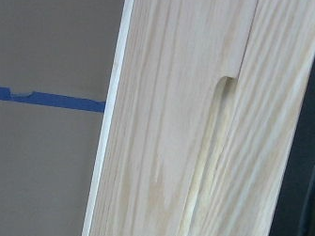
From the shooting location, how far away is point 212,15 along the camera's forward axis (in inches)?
9.60

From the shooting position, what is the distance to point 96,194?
0.366 meters

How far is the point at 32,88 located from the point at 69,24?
0.056 m

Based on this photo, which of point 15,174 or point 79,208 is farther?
point 79,208

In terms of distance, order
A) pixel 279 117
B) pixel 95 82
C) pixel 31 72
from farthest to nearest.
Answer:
pixel 95 82 > pixel 31 72 > pixel 279 117

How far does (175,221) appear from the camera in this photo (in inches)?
10.04

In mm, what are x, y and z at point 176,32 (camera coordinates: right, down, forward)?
(12, -53, 277)

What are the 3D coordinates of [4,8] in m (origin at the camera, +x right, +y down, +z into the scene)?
(-0.106, -0.076, 0.315)

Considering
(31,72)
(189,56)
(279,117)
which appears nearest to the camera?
(279,117)

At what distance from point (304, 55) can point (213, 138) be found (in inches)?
2.72

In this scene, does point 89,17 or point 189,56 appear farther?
point 89,17

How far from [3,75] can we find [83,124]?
0.073 m

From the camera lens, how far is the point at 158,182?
0.276m

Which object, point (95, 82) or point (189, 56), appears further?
point (95, 82)

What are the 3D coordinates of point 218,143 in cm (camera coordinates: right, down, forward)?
(3.2, 1.3, 23.2)

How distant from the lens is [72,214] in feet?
1.242

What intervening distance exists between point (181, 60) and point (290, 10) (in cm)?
8.5

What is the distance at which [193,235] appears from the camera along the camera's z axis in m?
0.240

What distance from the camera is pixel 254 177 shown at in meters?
0.204

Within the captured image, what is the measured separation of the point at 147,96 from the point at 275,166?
12.8 cm

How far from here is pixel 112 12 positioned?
352 millimetres

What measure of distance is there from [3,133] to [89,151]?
0.236ft

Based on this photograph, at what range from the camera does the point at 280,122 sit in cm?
19.4
